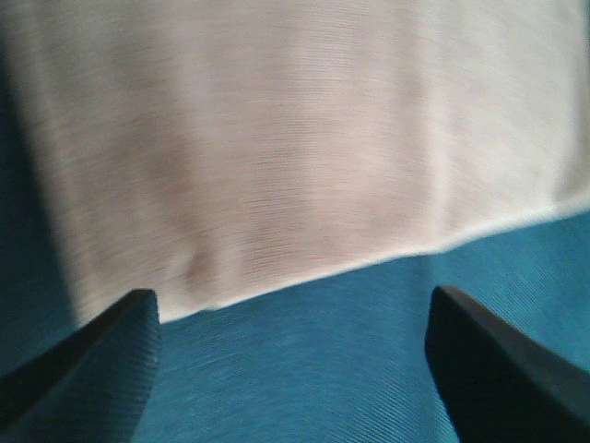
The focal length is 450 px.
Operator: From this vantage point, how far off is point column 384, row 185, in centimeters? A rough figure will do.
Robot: 22 cm
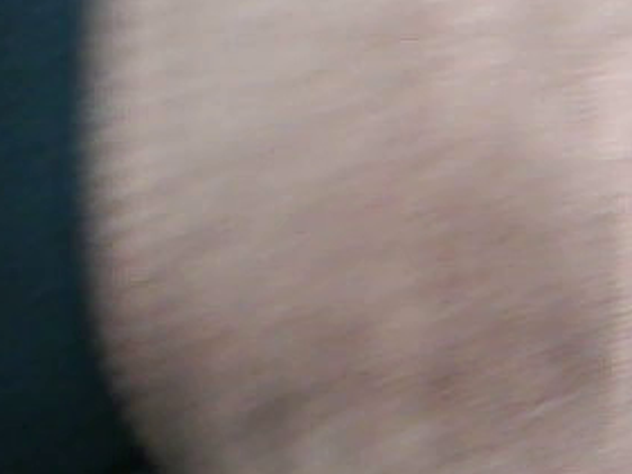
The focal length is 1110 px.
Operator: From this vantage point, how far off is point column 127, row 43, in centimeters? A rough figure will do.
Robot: 10 cm
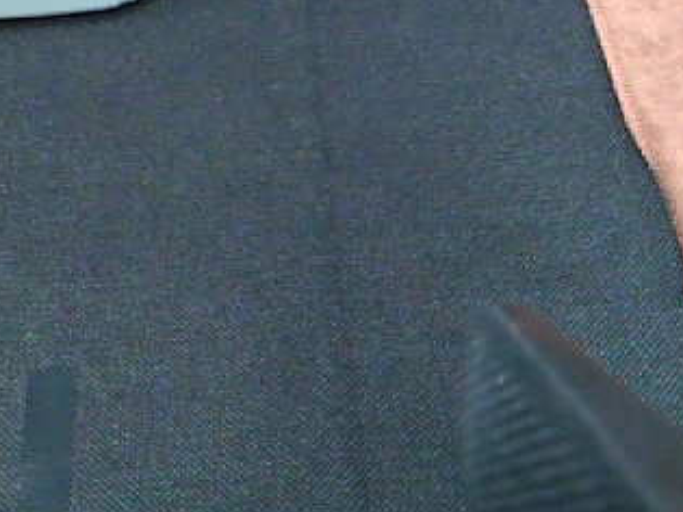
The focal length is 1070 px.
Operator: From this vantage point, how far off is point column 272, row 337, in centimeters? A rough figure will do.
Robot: 37 cm
